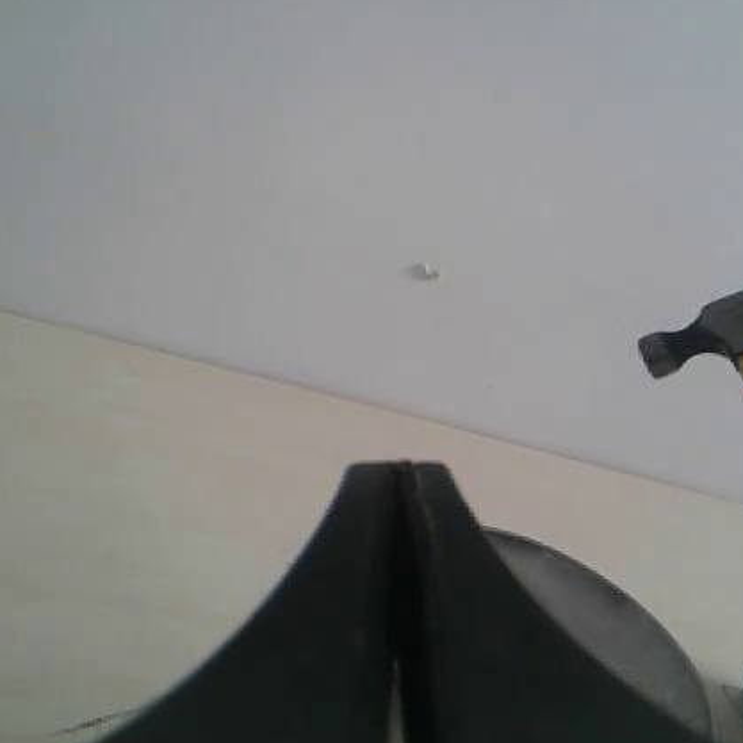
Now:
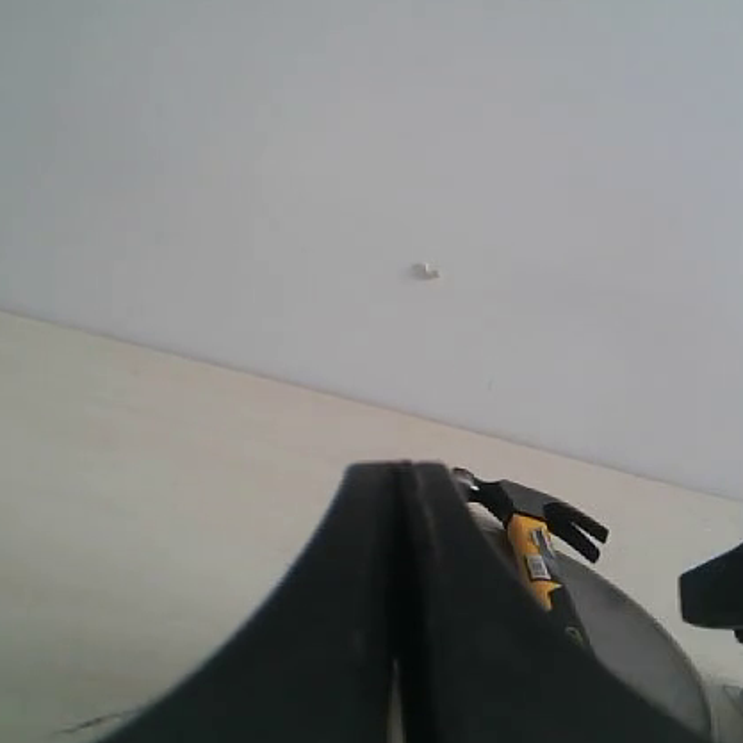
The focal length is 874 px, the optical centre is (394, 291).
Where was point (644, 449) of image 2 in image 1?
[643, 450]
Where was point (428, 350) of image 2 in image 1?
[427, 350]
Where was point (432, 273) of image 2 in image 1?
[432, 274]
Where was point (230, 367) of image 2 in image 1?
[230, 368]
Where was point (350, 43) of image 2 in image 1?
[349, 44]
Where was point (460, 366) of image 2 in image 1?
[459, 366]
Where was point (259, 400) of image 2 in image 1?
[258, 400]
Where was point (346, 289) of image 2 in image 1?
[345, 290]
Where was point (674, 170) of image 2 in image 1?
[673, 171]
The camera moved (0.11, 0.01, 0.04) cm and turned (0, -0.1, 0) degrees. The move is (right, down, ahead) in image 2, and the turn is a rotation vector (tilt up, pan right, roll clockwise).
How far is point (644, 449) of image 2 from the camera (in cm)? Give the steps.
Match in image 1: (643, 450)
Lens distortion: small
Without the rotation = (643, 450) rotated by (0, 0.1, 0) degrees = (645, 450)
Disparity in x = 645 - 644 = 1 px, too small to triangulate
Depth by eye ≈ 76.8 cm
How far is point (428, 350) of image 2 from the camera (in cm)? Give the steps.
Match in image 1: (427, 350)
Lens distortion: small
Without the rotation = (427, 350) rotated by (0, 0.1, 0) degrees = (429, 350)
Disparity in x = 429 - 428 = 1 px, too small to triangulate
Depth by eye ≈ 71.4 cm
